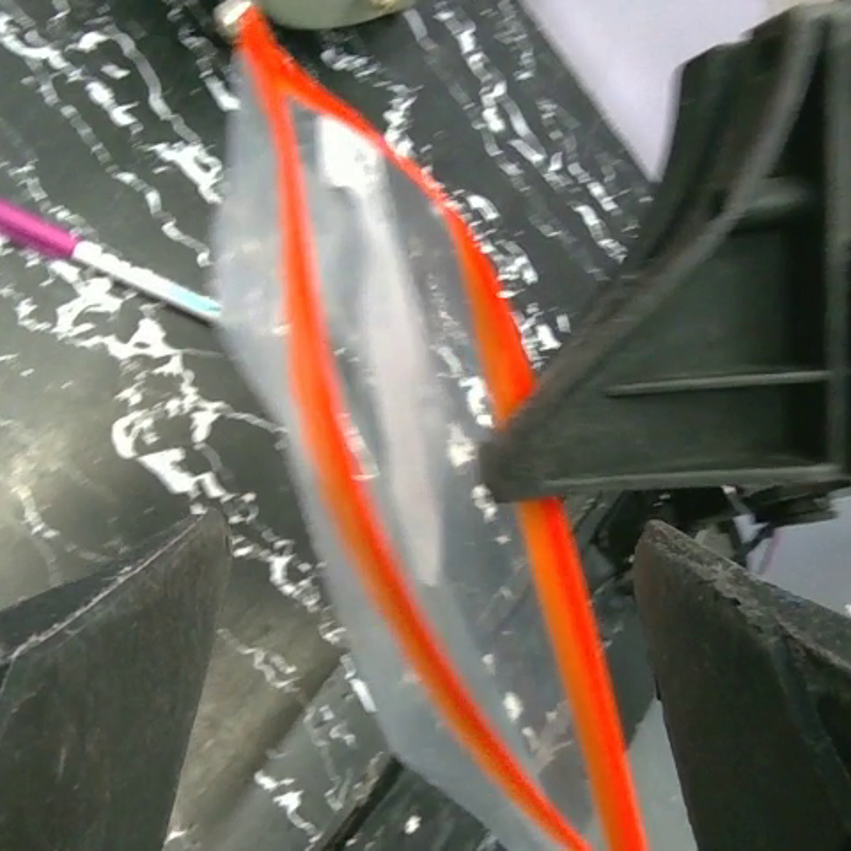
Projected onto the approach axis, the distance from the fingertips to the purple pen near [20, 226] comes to 22.8 cm.
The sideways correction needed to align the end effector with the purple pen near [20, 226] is 20.0 cm to the left.
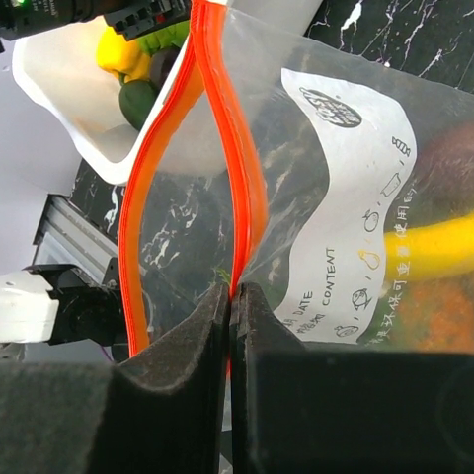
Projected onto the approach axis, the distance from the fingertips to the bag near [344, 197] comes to 3.6 cm.
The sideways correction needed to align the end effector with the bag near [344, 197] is 4.3 cm to the right.
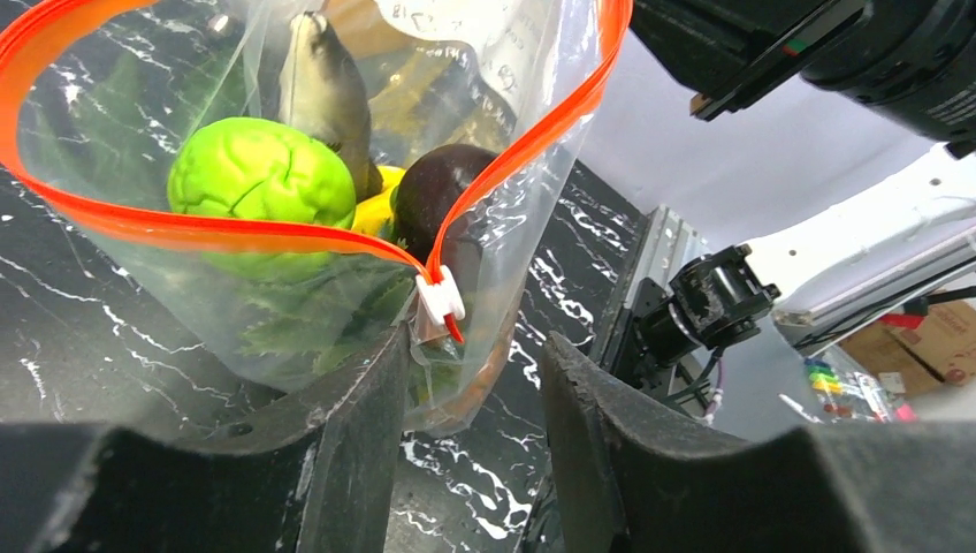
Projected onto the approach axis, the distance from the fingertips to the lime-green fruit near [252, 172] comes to 5.7 cm.
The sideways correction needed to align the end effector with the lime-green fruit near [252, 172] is 7.7 cm to the left.
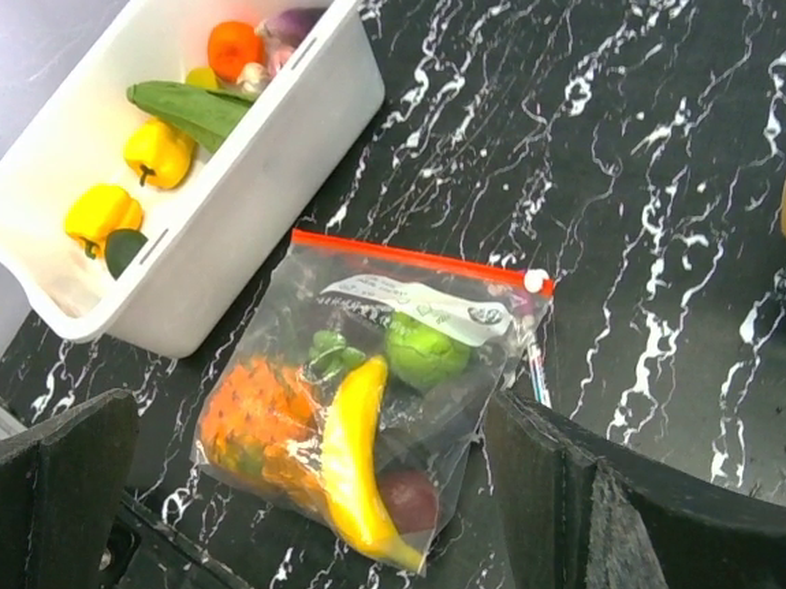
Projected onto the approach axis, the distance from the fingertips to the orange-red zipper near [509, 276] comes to 23.2 cm.
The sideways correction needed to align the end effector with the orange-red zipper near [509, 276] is 13.7 cm to the right.
